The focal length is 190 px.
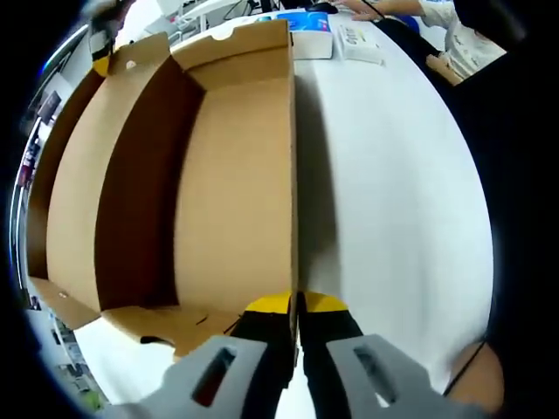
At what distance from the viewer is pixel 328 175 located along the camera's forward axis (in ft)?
0.567

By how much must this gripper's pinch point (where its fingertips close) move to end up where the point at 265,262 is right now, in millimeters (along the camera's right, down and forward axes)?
(-21, -8, 28)

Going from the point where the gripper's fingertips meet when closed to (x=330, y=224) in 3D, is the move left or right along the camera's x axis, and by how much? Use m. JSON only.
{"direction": "right", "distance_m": 0.036}

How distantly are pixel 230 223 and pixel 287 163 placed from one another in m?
0.077

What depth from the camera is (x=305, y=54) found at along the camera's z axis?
207 mm

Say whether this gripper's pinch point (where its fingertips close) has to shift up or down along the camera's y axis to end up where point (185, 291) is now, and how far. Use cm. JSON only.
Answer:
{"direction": "down", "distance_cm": 3.1}

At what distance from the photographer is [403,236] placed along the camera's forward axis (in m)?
0.152

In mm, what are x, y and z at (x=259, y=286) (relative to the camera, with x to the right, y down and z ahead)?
(-29, 64, 148)

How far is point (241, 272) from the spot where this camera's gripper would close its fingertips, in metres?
0.051

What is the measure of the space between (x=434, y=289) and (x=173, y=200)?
0.974 ft

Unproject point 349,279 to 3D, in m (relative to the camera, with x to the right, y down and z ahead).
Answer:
(0.050, 0.060, 0.150)

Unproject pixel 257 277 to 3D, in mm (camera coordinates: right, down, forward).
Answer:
(-31, 56, 150)

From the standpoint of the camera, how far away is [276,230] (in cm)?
15.8

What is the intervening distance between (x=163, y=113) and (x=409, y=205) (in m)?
0.297

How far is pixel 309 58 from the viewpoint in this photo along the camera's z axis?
21.5cm

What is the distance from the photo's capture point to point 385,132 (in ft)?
0.582

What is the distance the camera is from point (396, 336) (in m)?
0.130

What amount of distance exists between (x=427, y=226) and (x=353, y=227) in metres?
0.082

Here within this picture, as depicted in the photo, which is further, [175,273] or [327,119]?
[327,119]

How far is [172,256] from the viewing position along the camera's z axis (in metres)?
0.163

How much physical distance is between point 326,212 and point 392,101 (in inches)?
7.05

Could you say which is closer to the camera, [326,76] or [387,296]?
[387,296]

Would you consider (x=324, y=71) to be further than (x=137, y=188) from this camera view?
Yes

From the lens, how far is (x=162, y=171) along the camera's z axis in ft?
0.562

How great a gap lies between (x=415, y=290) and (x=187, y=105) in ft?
1.149
